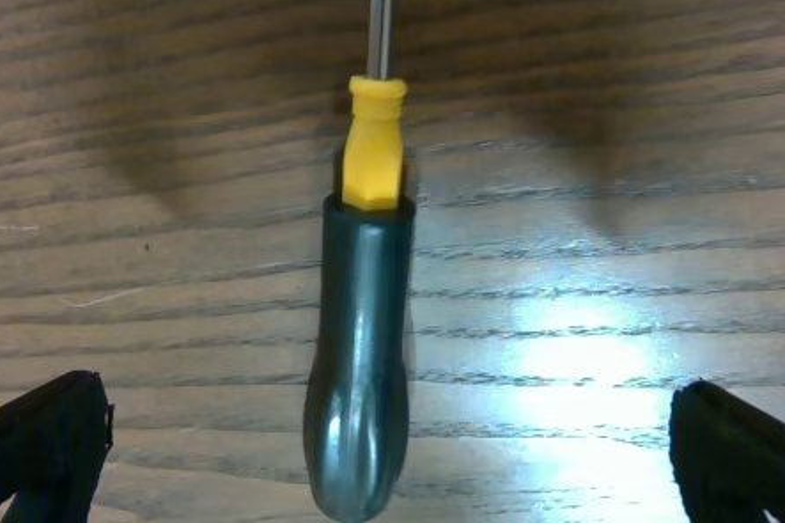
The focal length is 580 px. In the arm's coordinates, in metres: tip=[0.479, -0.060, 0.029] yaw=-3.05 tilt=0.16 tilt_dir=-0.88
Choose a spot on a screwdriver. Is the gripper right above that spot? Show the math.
Screwdriver: at (355, 428)
Spot straight below the gripper: (397, 336)
Gap right in the image ~ -0.009 m
Gap up in the image ~ -0.021 m
Image right, in the arm's axes = (cos(yaw), sin(yaw)) = (cos(-3.05), sin(-3.05)) = (-0.996, -0.091)
Image up, in the arm's axes = (-sin(yaw), cos(yaw)) = (0.091, -0.996)
Move = gap right * image right + gap up * image up = -0.009 * (-0.996, -0.091) + (-0.021) * (0.091, -0.996) = (0.007, 0.022) m
Target = tip + move = (0.479, -0.060) + (0.007, 0.022) = (0.486, -0.038) m
Length of the move = sqrt(0.007**2 + 0.022**2) = 0.023 m
Lined up (within 0.02 m)? 0.023 >= 0.02, so no
